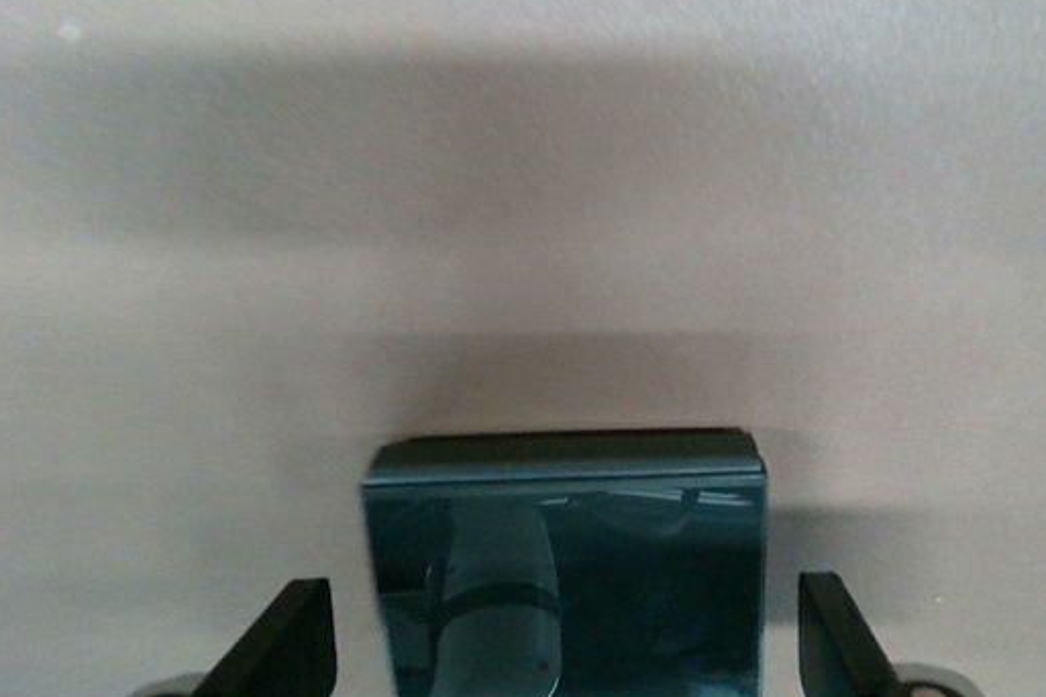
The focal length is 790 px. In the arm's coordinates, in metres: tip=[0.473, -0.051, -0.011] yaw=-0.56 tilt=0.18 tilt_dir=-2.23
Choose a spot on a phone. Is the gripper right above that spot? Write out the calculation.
Phone: pixel (565, 606)
Spot straight below the gripper: (566, 589)
Error right in the picture ~ 0.001 m
Error up in the picture ~ 0.013 m (measured parallel to the ground, though from here the point appears below the landing spot)
Picture right, in the arm's axes = (cos(yaw), sin(yaw)) = (cos(-0.56), sin(-0.56)) = (0.847, -0.531)
Picture up, in the arm's axes = (-sin(yaw), cos(yaw)) = (0.531, 0.847)
Move = error right * picture right + error up * picture up = 0.001 * (0.847, -0.531) + 0.013 * (0.531, 0.847) = (0.008, 0.010) m
Goal = tip + move = (0.473, -0.051) + (0.008, 0.010) = (0.481, -0.041) m
Length of the move = sqrt(0.008**2 + 0.010**2) = 0.013 m
Lined up (within 0.02 m)? 0.013 < 0.02, so yes
